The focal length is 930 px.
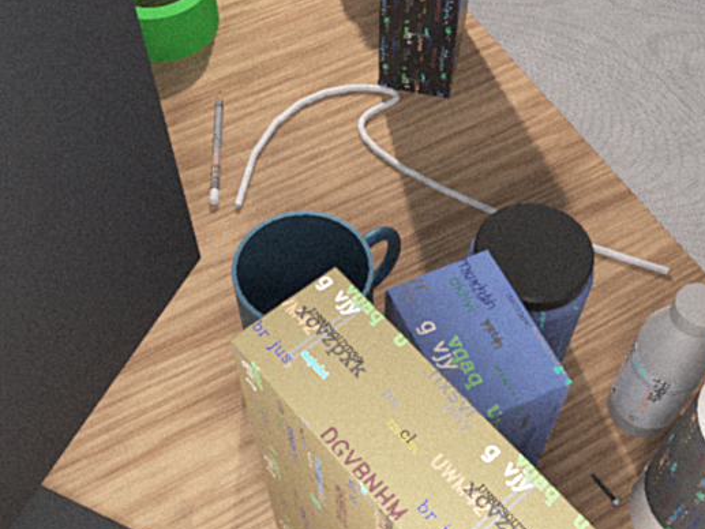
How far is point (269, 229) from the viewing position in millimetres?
628

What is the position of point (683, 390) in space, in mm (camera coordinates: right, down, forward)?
(210, 80, 574)

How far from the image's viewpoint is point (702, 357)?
54.8 cm

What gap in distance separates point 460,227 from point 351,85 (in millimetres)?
171

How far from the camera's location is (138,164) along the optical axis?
501mm

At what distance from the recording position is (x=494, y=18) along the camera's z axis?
2.075 m

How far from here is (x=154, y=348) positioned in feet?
2.225

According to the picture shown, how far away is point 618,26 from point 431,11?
146.2 cm

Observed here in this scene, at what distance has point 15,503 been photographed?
51.4 centimetres

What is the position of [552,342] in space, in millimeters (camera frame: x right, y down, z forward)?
(132, 52, 605)

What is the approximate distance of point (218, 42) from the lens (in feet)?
2.794

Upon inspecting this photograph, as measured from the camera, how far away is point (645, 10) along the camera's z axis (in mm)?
2091

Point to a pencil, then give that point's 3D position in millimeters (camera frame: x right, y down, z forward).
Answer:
[217,150], at (-109, -92, 772)

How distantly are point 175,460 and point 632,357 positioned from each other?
311 millimetres
